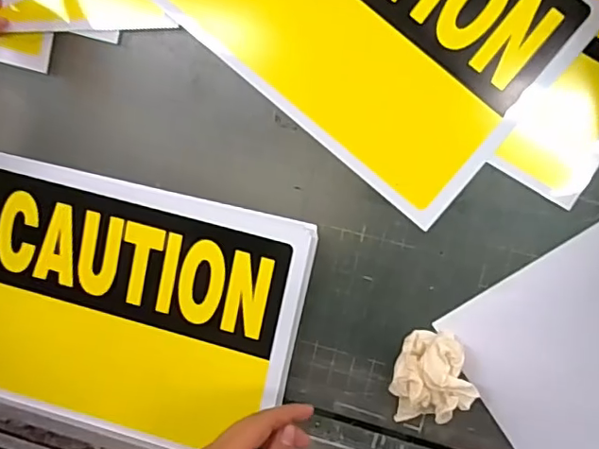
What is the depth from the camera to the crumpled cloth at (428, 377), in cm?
51.0
